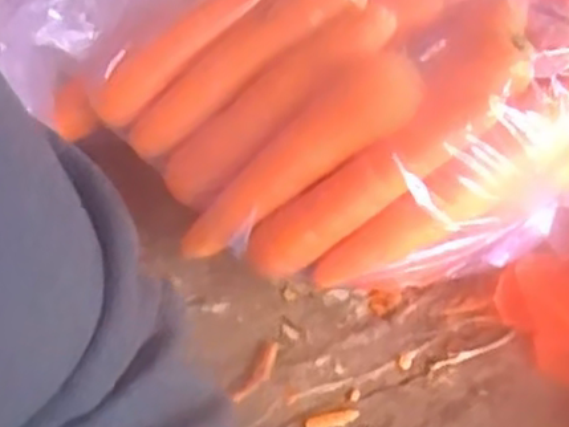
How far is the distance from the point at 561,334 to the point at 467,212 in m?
0.123

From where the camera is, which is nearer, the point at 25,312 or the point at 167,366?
the point at 25,312

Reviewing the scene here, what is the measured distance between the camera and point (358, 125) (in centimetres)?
60.1

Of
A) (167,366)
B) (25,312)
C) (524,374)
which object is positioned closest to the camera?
(25,312)

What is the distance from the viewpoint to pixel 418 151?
0.577 metres

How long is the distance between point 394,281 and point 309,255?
72 millimetres

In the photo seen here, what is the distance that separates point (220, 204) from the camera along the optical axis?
0.652m

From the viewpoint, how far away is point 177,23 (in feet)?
2.258

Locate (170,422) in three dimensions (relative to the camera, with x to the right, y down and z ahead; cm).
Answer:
(-3.8, 7.0, 32.7)

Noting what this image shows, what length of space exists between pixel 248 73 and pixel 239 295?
0.165m

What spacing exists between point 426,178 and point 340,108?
0.078 metres

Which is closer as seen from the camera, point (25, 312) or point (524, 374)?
point (25, 312)

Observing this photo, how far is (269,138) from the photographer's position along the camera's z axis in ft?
2.126

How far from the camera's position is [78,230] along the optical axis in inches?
11.98

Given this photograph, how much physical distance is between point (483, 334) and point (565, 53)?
21.1 centimetres

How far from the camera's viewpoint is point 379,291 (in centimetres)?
69.1

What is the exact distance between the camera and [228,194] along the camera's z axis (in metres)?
0.650

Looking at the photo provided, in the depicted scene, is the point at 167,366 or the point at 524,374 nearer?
the point at 167,366

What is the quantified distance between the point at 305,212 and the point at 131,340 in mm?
320

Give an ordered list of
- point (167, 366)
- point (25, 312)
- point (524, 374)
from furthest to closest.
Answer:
1. point (524, 374)
2. point (167, 366)
3. point (25, 312)

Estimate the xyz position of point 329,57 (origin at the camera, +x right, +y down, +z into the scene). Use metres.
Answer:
(0.032, -0.109, 0.633)

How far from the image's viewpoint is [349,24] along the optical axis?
63.2 centimetres

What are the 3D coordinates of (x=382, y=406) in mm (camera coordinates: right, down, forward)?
(67, 128, 624)
